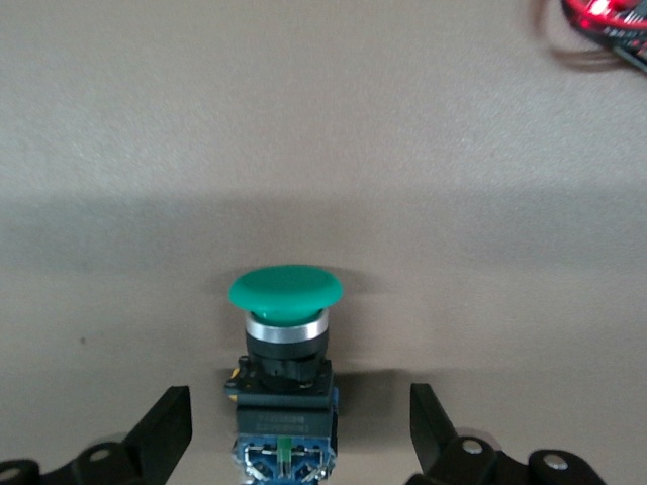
need width of the green-capped button
Answer in meters.
Answer: 0.037 m
I'd like the distance from the camera to the green-capped button. Answer in meters.
Answer: 0.129 m
